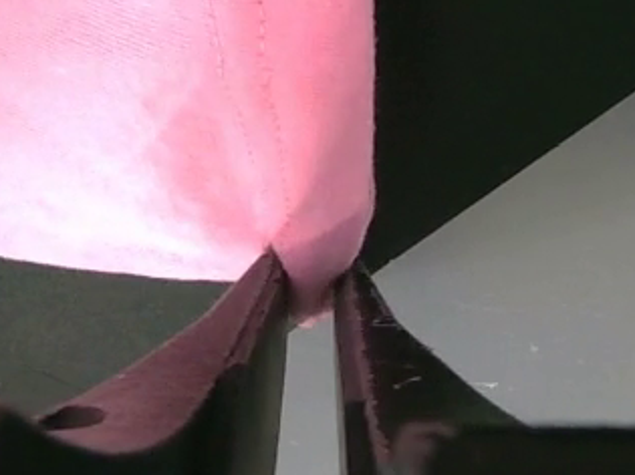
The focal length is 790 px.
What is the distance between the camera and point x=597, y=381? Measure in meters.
0.175 m
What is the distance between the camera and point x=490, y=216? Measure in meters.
0.139 m
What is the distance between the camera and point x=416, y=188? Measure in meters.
0.135 m
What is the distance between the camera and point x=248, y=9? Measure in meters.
0.101 m
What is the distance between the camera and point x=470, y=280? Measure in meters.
0.154 m
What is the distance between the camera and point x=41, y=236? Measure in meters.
0.154 m
